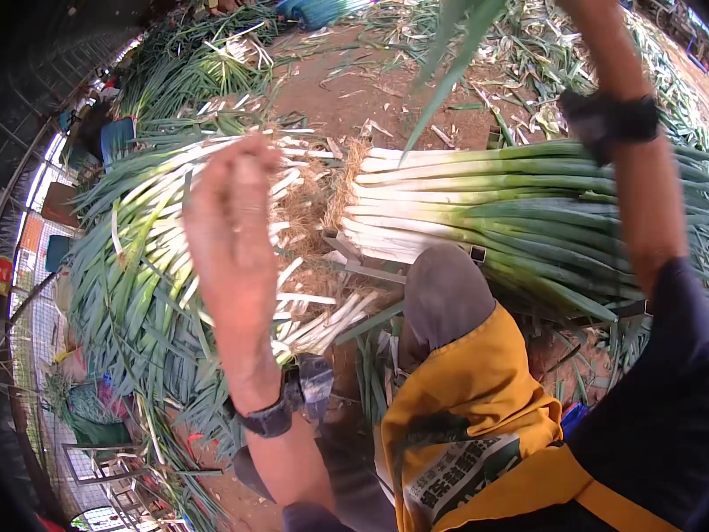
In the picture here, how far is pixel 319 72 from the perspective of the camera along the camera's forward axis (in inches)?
49.91

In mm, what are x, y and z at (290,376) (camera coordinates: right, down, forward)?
(-57, 97, 222)

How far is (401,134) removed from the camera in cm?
101.4

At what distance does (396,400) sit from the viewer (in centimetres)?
50.0

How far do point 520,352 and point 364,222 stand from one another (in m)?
0.398

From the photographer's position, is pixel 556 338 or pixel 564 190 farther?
pixel 556 338

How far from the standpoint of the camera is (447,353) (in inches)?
14.67

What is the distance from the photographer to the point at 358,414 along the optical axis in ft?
2.686

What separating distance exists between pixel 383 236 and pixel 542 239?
32.4 cm

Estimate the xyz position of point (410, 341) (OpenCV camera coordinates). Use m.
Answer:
(0.151, 0.208, 0.719)

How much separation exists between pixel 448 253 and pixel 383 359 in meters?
0.528

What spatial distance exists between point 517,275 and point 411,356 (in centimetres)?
39.4

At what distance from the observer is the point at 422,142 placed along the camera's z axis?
0.975m

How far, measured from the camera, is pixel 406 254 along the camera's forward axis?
0.599m

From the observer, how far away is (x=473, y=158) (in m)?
0.474

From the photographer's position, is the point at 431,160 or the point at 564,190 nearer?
the point at 564,190

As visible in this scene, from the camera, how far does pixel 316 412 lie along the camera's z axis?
0.234 metres

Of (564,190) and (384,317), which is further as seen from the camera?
(384,317)

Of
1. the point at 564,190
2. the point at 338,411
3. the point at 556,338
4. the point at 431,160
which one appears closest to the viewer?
the point at 564,190

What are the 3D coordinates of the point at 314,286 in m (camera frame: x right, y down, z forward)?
(-0.130, 0.067, 0.883)

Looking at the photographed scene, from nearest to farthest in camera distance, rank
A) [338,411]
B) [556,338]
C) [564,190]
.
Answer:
[564,190]
[556,338]
[338,411]

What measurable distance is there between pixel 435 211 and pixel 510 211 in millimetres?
146

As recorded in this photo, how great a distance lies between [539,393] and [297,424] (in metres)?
0.422
